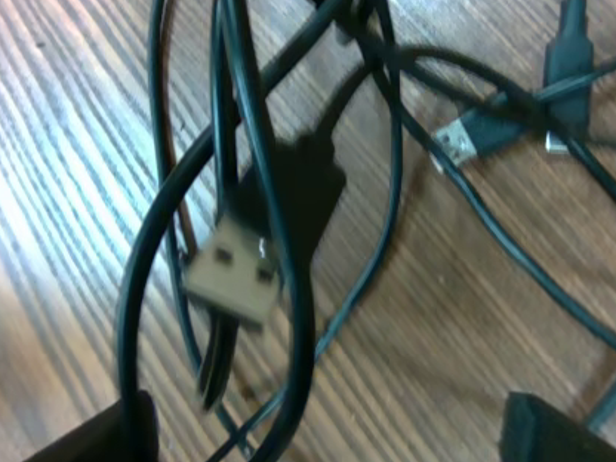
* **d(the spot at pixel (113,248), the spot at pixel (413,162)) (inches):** 4.7
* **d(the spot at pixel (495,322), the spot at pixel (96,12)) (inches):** 7.2
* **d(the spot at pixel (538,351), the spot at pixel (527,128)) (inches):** 2.5
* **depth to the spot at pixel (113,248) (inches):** 7.4
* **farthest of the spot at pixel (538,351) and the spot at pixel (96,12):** spot at pixel (96,12)
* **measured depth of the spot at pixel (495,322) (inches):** 5.5
